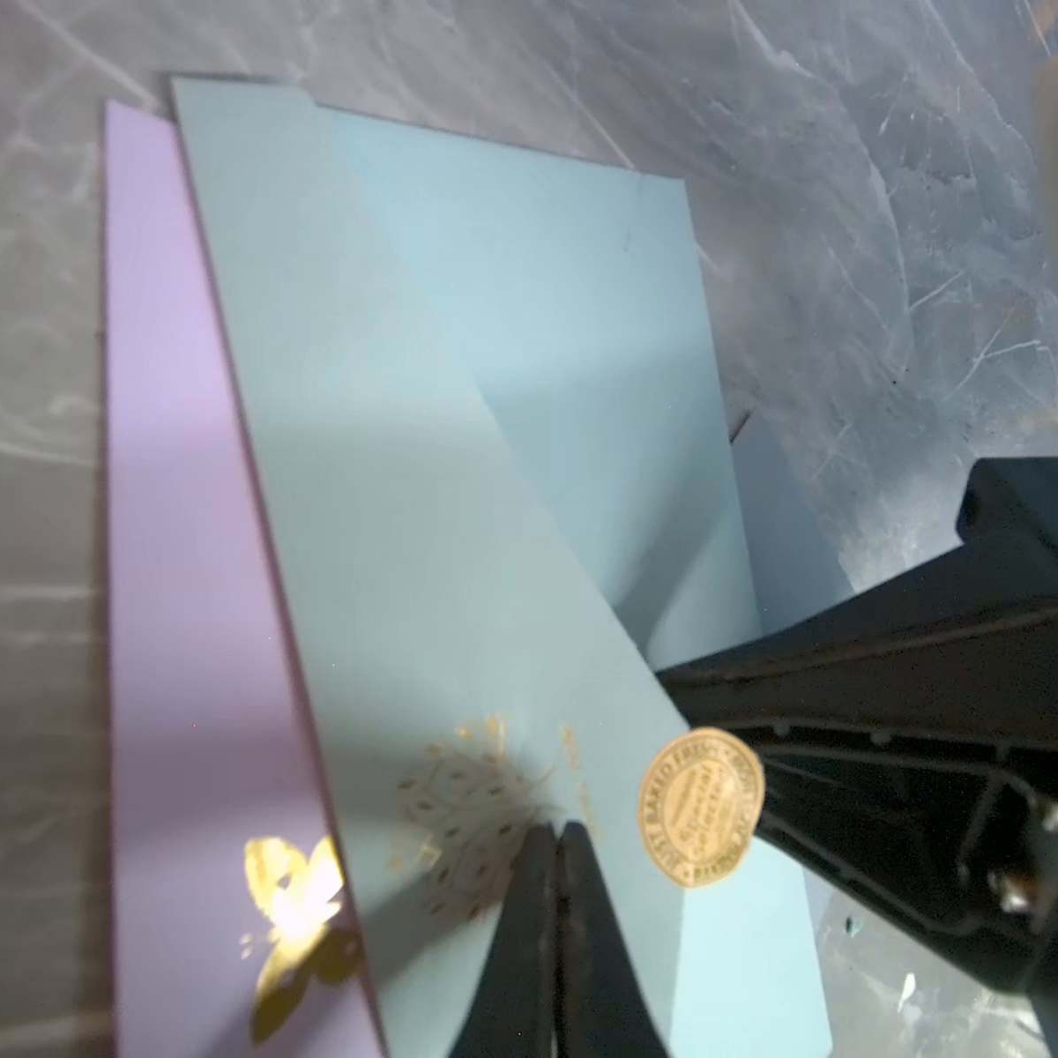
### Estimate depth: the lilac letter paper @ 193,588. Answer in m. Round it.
Looks like 0.08 m.

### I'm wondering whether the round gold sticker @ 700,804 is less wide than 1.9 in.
Yes.

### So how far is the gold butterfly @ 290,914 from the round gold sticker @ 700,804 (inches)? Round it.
The distance is about 3 in.

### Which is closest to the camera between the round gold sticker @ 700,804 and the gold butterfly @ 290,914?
Should be the gold butterfly.

